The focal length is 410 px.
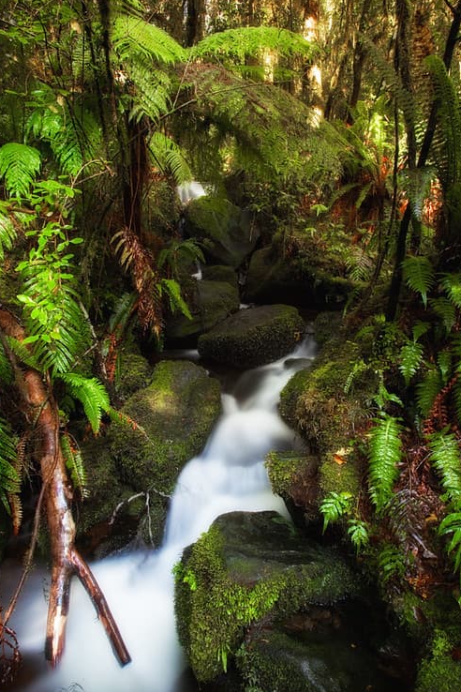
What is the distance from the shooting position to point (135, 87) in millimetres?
2959

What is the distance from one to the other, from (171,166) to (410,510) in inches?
123

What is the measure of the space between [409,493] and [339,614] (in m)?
0.86

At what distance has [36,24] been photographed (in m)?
2.60

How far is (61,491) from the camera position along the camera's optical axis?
2.72 meters

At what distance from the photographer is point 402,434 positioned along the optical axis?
9.01ft

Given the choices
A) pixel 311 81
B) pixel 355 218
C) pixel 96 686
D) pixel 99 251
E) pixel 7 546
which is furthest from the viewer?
pixel 311 81

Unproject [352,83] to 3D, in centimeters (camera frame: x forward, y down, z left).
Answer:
(746, -469, -220)

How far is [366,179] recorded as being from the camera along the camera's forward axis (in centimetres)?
586

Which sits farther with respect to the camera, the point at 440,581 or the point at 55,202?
the point at 55,202

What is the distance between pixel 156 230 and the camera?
21.8ft

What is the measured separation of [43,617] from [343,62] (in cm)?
903

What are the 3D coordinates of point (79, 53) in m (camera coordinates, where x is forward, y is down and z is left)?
(2.85, -1.96, 1.01)

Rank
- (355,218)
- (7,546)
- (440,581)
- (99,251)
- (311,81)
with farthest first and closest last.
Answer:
(311,81) → (355,218) → (99,251) → (7,546) → (440,581)

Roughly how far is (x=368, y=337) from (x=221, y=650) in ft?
8.14

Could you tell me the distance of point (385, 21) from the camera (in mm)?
5999

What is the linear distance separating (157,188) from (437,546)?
21.2ft

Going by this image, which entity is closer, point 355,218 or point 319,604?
point 319,604

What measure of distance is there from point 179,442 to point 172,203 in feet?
16.7

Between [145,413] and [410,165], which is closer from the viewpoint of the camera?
[410,165]

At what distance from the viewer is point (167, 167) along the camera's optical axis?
3.89 metres

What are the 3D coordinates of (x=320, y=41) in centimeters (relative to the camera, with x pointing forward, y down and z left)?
(801, -582, -174)

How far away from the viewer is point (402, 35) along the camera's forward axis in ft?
9.05
